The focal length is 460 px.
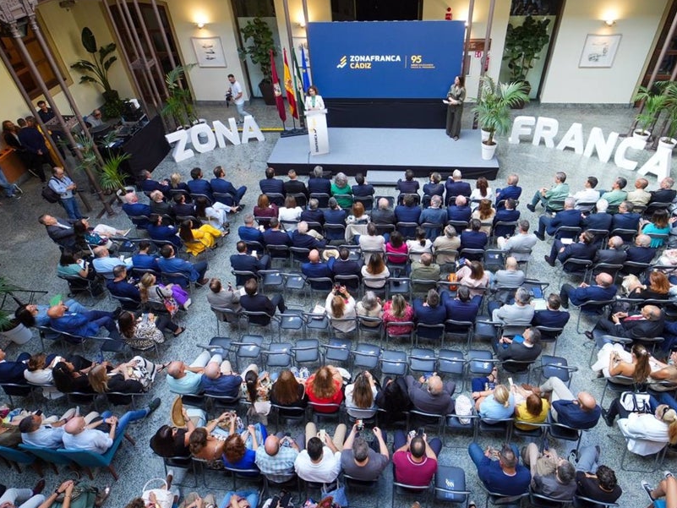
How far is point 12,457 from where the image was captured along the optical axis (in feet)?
17.5

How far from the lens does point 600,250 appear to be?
6.61 m

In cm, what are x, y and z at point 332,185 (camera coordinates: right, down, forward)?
(-11, -129, 852)

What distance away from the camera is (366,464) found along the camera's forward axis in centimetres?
451

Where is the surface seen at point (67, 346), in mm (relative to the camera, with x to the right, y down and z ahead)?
(-3946, 1316, 6870)

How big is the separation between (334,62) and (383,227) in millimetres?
5390

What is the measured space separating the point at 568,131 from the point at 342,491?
9.67 meters

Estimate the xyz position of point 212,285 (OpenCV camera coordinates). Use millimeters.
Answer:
(-1632, 386, 6056)

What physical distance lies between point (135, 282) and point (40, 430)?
8.31 ft

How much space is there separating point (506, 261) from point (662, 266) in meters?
2.33

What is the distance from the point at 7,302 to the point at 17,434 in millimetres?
3505

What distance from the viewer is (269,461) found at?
184 inches

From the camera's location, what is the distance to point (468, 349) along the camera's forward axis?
6.16 m

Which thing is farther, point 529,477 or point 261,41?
point 261,41

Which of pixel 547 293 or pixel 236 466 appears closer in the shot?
pixel 236 466

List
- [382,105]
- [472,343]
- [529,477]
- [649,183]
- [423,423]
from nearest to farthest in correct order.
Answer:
[529,477] → [423,423] → [472,343] → [649,183] → [382,105]

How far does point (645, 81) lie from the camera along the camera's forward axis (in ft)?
39.1

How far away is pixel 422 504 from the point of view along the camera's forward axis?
5.00 metres

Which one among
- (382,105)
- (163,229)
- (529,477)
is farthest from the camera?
(382,105)

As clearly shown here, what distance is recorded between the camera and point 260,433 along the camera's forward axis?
511cm

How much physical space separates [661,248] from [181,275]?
7.59 m

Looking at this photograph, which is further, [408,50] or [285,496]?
[408,50]

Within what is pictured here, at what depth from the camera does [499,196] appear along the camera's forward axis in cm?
791
